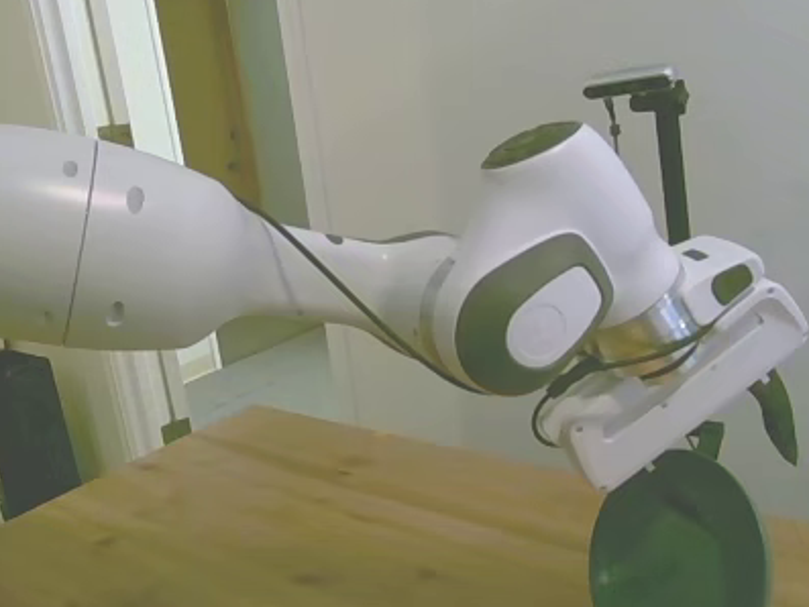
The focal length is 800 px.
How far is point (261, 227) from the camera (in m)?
0.511
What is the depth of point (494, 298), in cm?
46.9
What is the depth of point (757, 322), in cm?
57.2
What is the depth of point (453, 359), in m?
0.489
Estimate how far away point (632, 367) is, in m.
0.545
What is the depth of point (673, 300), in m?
0.523
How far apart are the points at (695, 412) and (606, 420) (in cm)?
6.9
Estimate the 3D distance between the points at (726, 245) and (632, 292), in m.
0.100
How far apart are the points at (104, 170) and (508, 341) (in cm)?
24.3
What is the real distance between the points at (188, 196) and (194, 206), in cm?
0.6
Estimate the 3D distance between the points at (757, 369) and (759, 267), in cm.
8.4
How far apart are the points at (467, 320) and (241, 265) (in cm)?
13.6
